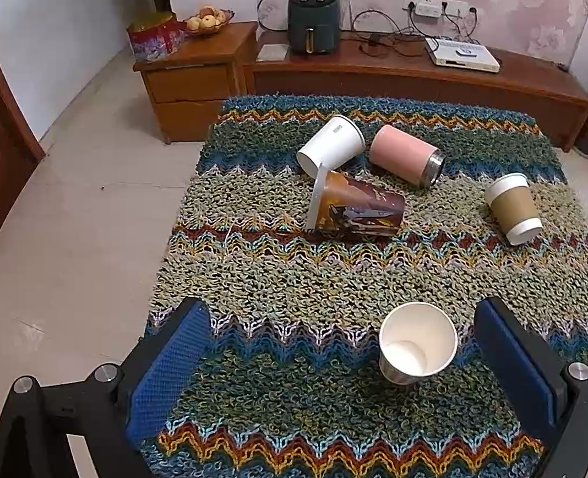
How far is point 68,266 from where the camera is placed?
1.241m

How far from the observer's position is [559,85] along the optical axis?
1156 mm

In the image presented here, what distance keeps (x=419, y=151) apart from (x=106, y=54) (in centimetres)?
270.2

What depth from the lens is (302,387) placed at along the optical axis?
0.342m

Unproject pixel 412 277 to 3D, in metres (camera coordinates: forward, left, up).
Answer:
(0.400, -0.145, -0.049)

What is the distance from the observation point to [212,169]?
533 mm

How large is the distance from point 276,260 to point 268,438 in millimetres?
219

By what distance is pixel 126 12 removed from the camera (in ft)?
6.928

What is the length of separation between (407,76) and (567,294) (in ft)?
3.841

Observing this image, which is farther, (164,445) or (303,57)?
(303,57)

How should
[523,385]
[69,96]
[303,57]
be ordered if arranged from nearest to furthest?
[523,385] → [303,57] → [69,96]

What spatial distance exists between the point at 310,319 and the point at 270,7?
1604 mm

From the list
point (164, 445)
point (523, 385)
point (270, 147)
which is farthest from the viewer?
point (270, 147)

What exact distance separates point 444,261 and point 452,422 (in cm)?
20.7

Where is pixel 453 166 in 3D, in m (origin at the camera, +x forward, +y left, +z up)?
(0.498, -0.259, 0.117)

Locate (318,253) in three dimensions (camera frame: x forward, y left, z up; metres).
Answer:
(0.430, -0.031, -0.019)

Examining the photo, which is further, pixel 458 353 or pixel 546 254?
pixel 546 254

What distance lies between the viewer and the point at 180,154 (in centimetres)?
155.9

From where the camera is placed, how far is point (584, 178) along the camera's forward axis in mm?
1272

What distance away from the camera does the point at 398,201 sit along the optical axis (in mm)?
397

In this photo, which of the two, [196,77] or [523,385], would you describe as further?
[196,77]

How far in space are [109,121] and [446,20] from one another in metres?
2.017

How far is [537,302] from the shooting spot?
1.160ft
